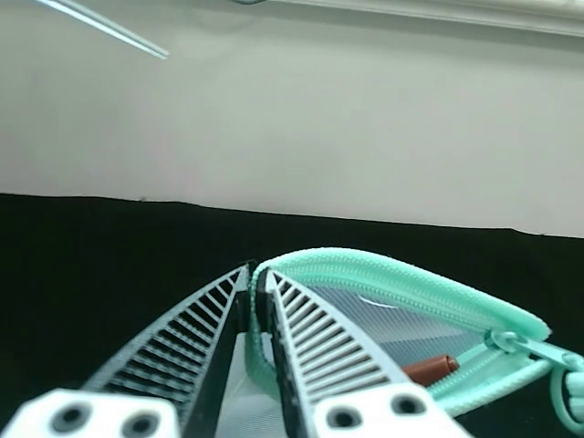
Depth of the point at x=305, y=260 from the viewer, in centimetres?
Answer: Roughly 15.9 centimetres.
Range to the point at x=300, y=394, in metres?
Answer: Around 0.085 metres.
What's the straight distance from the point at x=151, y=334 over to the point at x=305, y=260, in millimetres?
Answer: Somewhere around 71 millimetres.
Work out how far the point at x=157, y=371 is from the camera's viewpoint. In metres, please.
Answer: The depth is 0.091 metres.
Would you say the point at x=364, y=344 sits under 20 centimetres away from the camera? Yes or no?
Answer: yes
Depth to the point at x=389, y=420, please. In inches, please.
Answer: Maybe 2.8 inches.
